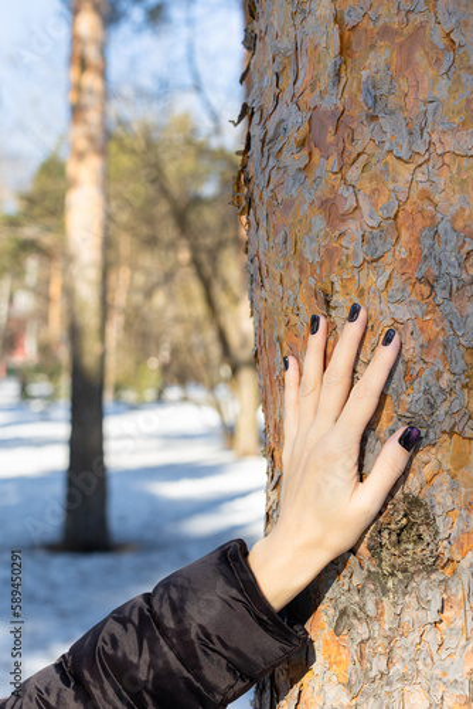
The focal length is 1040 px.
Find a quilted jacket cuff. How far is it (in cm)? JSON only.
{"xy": [223, 623], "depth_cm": 60.6}
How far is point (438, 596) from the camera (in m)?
0.610
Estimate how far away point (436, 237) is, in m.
0.607
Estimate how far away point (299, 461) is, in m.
0.622
